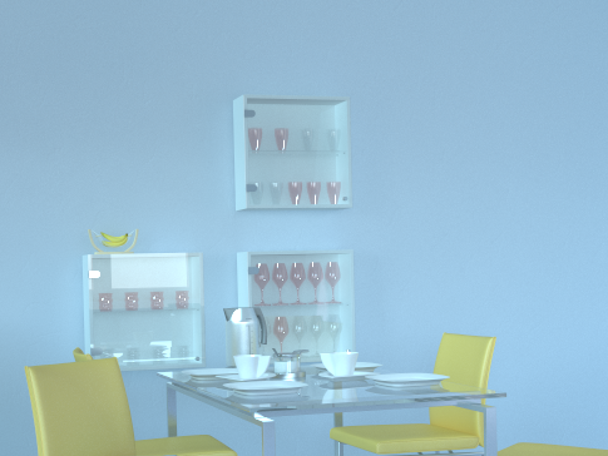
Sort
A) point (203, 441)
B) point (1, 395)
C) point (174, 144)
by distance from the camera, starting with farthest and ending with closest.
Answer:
1. point (174, 144)
2. point (1, 395)
3. point (203, 441)

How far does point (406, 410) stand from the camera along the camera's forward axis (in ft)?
15.6

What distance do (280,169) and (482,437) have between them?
137 cm

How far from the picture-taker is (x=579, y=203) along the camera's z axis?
16.7 ft

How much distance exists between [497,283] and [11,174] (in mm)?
2131

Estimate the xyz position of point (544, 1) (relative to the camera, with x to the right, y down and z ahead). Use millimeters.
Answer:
(1062, -998, 5065)

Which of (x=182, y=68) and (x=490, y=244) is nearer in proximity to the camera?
(x=182, y=68)

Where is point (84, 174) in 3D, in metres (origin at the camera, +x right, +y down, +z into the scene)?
(-0.86, -0.21, 4.35)

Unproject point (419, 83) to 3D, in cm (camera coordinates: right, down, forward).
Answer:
(49, -62, 485)

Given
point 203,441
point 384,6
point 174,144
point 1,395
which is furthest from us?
point 384,6

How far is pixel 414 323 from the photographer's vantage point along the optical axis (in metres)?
4.79

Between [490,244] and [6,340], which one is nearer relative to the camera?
[6,340]

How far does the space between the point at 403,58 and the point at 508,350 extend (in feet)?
4.44

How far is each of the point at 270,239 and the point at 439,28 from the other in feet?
3.92

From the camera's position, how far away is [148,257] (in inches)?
168

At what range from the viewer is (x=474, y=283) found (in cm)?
489

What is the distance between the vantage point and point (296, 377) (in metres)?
3.58

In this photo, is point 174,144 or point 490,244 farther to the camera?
point 490,244

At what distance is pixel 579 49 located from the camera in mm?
5114

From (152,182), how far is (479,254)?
4.85 ft

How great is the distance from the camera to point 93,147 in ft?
14.3

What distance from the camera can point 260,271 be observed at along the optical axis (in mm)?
4403

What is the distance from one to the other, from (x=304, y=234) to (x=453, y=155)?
2.52 ft
